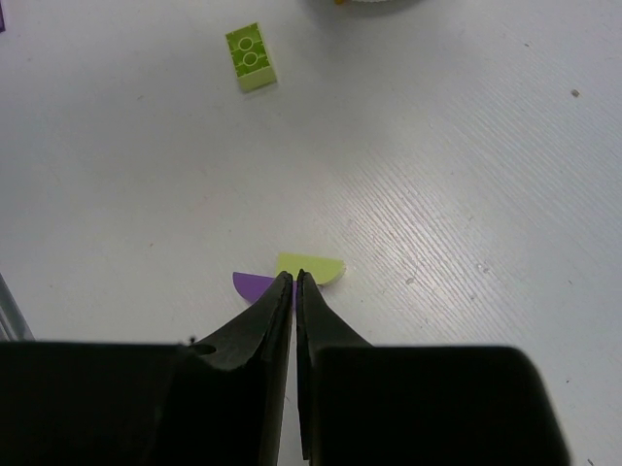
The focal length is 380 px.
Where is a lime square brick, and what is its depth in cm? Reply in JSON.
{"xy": [247, 49], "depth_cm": 33.4}
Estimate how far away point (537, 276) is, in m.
0.28
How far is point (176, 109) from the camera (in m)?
0.35
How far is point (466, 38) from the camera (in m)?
0.32
